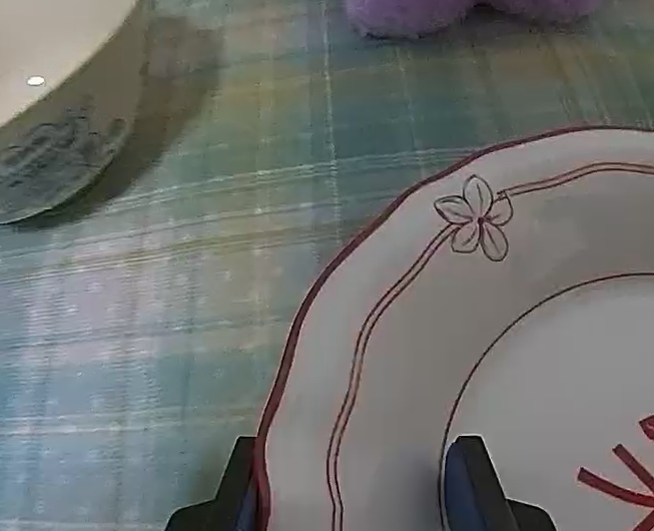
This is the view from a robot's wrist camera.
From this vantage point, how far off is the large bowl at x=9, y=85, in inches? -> About 8.9 in
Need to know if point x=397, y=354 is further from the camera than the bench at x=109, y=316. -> No
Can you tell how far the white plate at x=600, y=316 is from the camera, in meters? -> About 0.142 m
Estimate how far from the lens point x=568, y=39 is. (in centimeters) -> About 24.0 cm
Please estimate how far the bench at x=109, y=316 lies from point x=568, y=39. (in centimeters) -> About 21.5 cm
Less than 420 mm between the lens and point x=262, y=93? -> Yes
